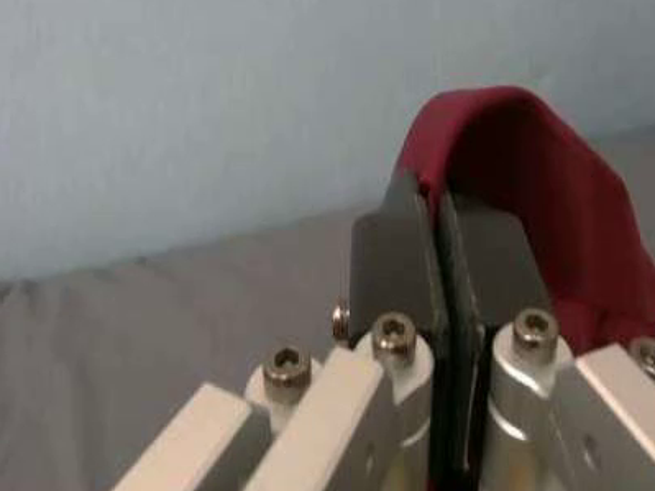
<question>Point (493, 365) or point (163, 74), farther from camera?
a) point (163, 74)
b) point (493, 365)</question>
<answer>a) point (163, 74)</answer>
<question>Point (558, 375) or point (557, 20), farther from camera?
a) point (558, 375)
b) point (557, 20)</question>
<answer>b) point (557, 20)</answer>
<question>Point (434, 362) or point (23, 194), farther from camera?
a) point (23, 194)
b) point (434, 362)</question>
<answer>a) point (23, 194)</answer>
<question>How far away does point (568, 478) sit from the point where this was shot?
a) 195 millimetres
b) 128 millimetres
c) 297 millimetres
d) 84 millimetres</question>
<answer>d) 84 millimetres</answer>
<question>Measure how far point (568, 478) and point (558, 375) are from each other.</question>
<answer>13 millimetres</answer>
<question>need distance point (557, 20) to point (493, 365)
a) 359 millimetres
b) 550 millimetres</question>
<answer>b) 550 millimetres</answer>
